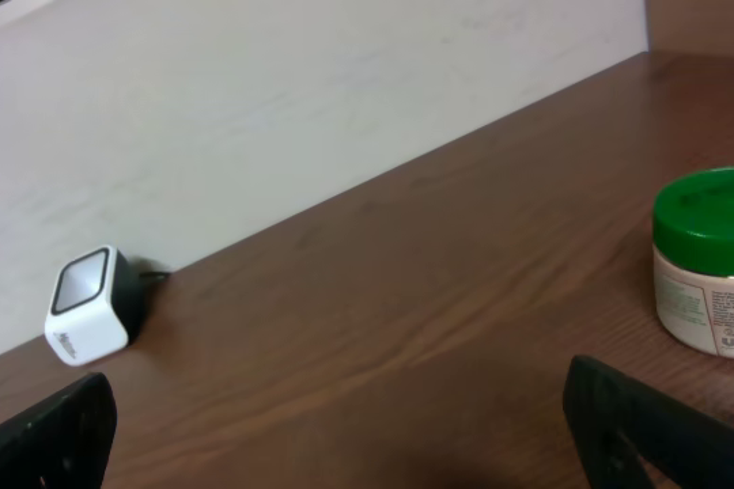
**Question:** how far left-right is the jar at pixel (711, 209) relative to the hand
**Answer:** right by 18.8 centimeters

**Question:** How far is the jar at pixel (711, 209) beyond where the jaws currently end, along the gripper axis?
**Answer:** 13.4 centimeters

